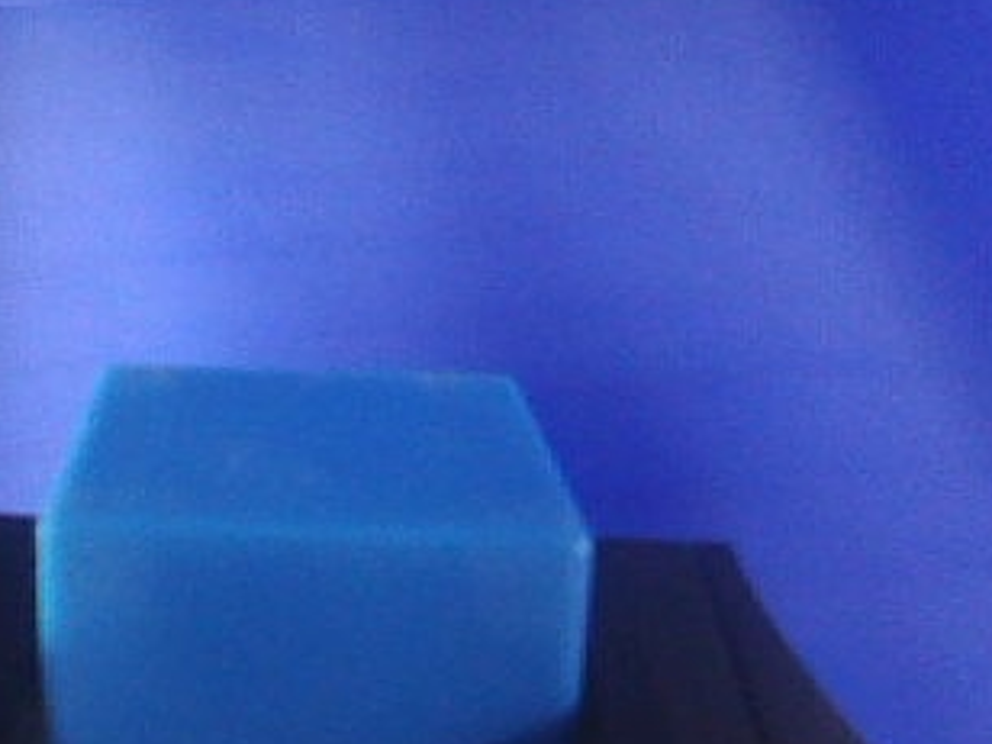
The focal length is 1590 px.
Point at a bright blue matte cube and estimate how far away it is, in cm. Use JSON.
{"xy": [317, 581], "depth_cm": 9.7}
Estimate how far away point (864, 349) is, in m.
0.426
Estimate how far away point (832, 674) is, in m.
0.370
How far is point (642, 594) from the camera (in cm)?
10.6
